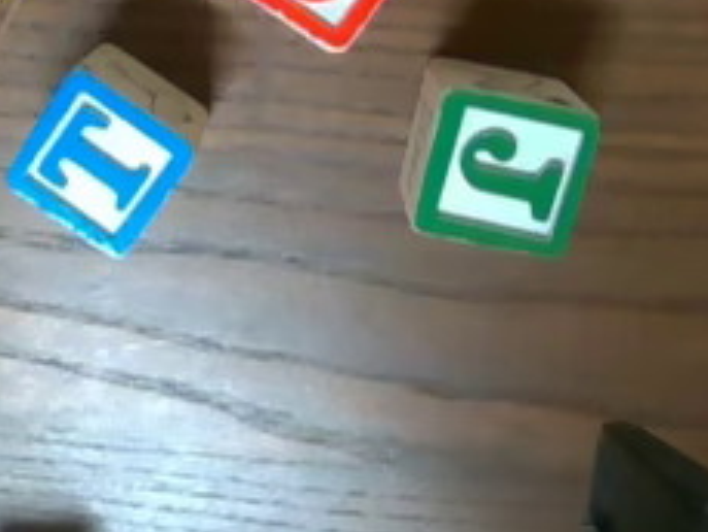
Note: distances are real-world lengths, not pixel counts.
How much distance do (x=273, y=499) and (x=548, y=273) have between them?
0.293 ft

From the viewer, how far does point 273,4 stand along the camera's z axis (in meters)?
0.186

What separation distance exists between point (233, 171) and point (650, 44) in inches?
3.68

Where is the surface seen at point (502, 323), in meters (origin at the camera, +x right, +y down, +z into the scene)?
(0.033, 0.013, 0.246)

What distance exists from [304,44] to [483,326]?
0.258 ft

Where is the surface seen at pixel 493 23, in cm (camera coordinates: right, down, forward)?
(2.9, -5.2, 21.9)

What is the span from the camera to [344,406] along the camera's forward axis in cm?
25.4

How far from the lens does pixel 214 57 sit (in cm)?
21.9

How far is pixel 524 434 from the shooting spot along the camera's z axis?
0.845 feet

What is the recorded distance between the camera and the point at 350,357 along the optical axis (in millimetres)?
248

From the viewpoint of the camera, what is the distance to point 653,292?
244 millimetres

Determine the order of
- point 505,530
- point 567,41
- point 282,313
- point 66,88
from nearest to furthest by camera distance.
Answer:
point 66,88
point 567,41
point 282,313
point 505,530

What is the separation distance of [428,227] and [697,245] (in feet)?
0.232

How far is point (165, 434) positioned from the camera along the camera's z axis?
25.5cm

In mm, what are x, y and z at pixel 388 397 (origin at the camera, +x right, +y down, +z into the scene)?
(7, 31, 253)

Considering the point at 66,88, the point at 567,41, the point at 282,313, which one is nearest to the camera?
the point at 66,88

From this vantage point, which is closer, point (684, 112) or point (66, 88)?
point (66, 88)

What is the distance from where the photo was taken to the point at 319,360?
249mm

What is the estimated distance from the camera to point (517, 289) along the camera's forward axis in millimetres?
243

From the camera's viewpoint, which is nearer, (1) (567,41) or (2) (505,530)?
(1) (567,41)

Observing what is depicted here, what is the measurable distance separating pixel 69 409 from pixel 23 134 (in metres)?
0.073

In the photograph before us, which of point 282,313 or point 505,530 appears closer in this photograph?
point 282,313
